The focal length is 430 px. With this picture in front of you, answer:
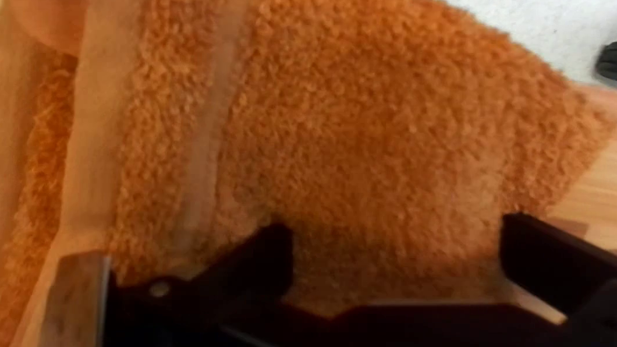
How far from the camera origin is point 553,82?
0.400ft

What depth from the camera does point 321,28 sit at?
4.54 inches

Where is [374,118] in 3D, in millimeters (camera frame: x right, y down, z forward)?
(19, -16, 121)

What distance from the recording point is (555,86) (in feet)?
0.400

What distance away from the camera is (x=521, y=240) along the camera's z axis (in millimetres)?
126

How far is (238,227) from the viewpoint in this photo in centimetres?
12.6

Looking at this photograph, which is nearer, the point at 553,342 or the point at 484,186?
the point at 553,342

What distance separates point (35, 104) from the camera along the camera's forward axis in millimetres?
117

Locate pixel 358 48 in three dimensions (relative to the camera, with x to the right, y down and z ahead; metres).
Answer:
(0.014, -0.035, 0.117)

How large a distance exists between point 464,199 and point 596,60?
31.10 inches

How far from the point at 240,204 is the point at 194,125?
26 mm

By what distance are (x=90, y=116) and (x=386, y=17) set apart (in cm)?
8.4

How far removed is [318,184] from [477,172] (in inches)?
1.83

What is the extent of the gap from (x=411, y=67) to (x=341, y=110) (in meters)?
0.023

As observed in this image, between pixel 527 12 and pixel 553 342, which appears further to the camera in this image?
pixel 527 12

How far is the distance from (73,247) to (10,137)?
35 mm

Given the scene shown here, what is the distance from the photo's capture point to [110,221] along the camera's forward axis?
11.7cm

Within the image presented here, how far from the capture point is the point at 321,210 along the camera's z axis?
126 mm

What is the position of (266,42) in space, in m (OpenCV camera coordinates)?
(-0.011, -0.036, 0.115)

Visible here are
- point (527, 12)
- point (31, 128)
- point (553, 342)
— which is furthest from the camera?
point (527, 12)

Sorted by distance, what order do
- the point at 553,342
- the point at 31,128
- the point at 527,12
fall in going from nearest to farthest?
1. the point at 553,342
2. the point at 31,128
3. the point at 527,12

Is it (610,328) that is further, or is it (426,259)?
(426,259)

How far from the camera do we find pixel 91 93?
11.2 cm
